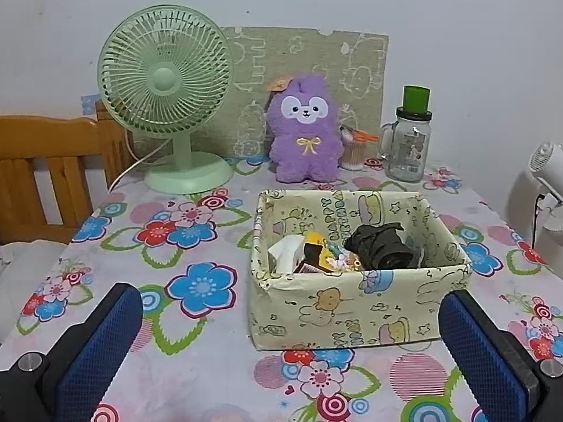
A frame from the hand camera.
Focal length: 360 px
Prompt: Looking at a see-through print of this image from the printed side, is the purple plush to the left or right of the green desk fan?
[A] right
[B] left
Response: A

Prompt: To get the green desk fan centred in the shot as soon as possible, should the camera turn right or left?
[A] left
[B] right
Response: A

